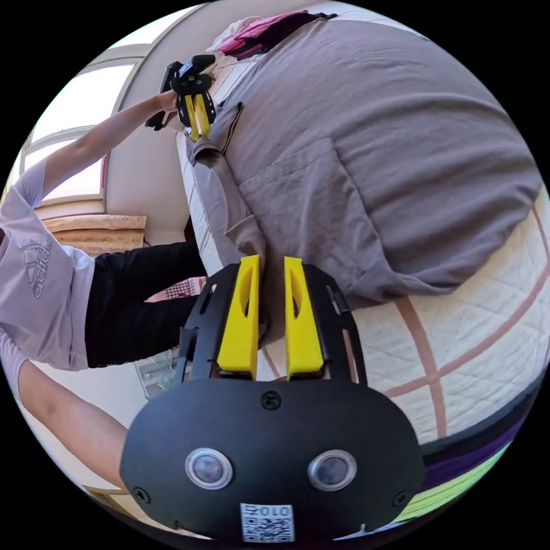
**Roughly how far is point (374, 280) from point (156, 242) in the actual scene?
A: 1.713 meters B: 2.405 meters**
A

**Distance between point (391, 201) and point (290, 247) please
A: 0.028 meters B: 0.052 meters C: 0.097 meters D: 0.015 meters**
C

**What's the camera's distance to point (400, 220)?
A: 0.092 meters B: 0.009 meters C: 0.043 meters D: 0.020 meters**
A

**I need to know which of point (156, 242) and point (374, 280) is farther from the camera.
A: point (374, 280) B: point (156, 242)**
B

